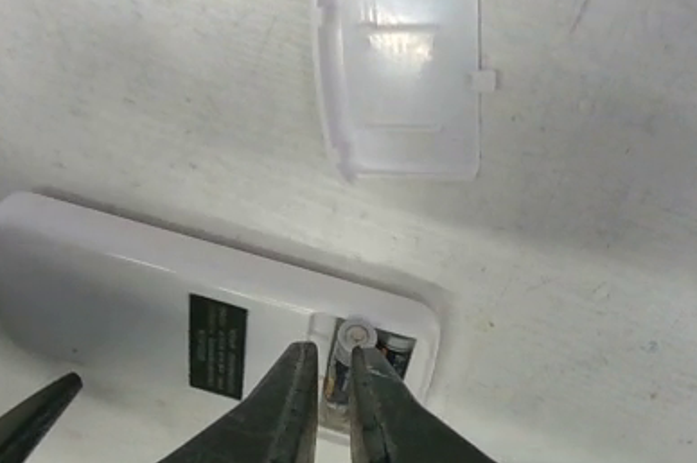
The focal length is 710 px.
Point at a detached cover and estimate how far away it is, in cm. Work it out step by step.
Pixel: (403, 79)
Endpoints: (318, 79), (481, 70)
Span in the image = √((481 - 318)² + (79 - 70)²) = 163 px
Actual span ≈ 3.8 cm
Distance = focal length × actual span / span in the image = 710 × 3.8 / 163 = 16.6 cm
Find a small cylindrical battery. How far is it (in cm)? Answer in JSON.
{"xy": [354, 334], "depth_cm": 18.8}
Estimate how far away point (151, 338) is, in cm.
20.8
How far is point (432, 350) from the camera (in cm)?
19.1
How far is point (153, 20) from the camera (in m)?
0.171
